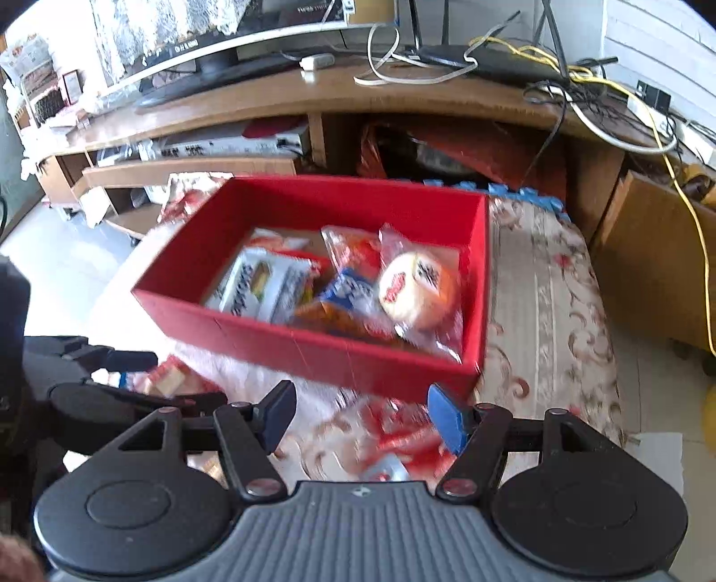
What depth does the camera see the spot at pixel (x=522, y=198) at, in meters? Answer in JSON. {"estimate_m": 0.389}
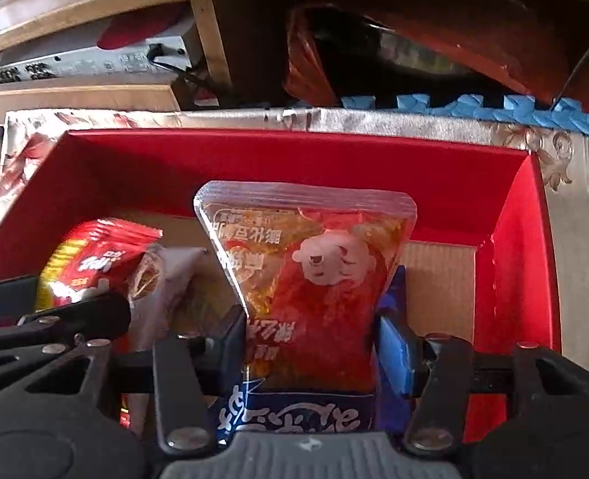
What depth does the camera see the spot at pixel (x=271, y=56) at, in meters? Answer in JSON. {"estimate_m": 0.339}
